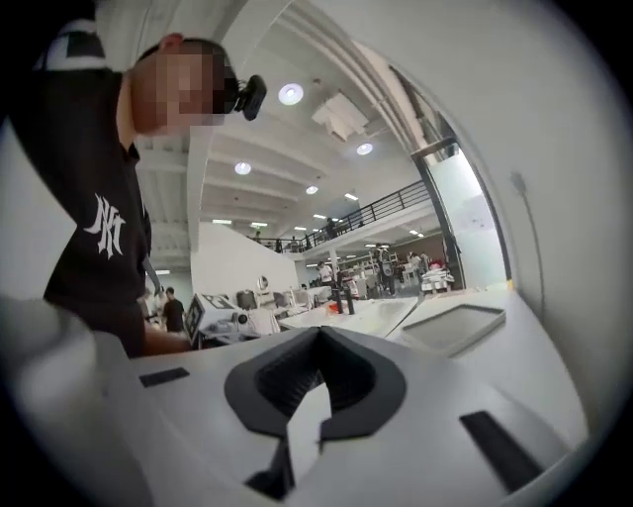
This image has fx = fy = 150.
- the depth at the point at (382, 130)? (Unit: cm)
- 360 cm
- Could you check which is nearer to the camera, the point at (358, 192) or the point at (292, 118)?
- The point at (292, 118)
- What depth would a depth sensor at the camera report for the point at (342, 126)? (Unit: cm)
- 357 cm
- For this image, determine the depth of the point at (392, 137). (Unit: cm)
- 393 cm
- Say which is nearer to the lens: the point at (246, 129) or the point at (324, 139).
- The point at (246, 129)
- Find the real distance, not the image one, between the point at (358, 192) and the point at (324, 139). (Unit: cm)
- 222 cm
